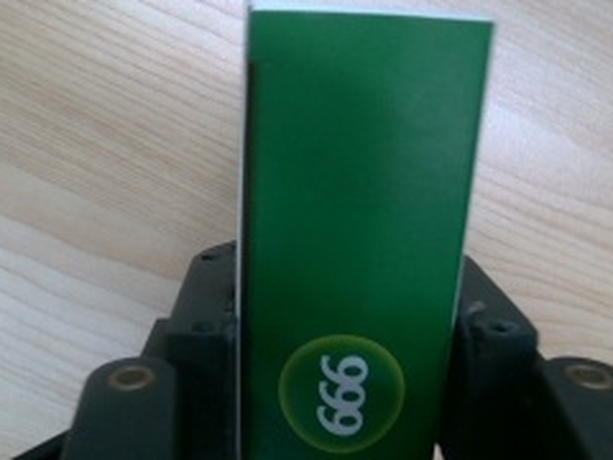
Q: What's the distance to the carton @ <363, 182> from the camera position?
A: 7.4 centimetres from the camera.
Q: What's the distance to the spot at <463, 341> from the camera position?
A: 8.0 centimetres from the camera.
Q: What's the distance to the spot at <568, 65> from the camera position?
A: 20.5 centimetres from the camera.
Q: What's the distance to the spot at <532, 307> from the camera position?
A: 22.3 centimetres from the camera.
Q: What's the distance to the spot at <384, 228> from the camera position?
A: 7.5 centimetres from the camera.
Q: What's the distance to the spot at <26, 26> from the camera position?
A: 19.0 centimetres from the camera.
